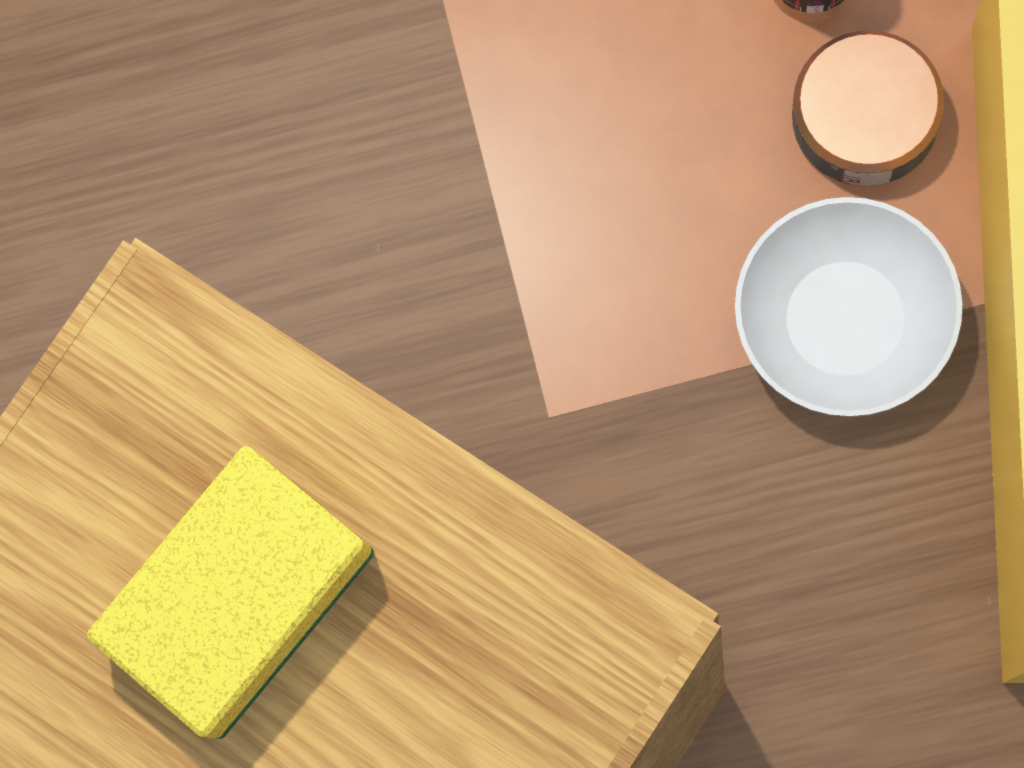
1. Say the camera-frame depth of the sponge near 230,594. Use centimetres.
79
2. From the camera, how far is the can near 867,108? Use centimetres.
121
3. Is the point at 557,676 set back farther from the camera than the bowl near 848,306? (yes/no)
no
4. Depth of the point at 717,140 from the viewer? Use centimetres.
125
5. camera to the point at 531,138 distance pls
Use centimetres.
126
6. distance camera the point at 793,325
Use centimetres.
122
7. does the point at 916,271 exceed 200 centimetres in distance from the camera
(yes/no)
no
